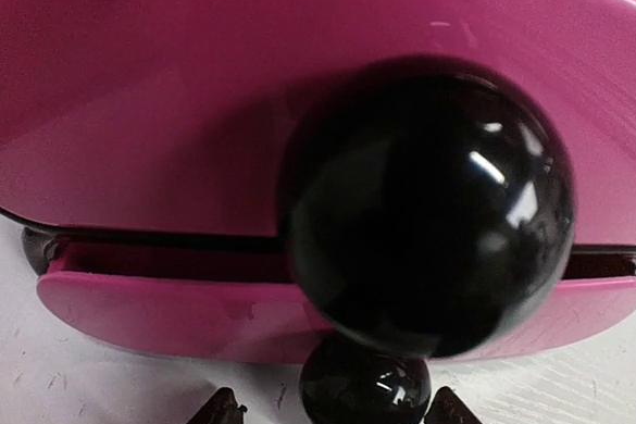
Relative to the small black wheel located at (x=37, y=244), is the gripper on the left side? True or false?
false
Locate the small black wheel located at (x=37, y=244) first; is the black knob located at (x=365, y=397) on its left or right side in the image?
right
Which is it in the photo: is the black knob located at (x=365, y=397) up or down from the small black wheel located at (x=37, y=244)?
down
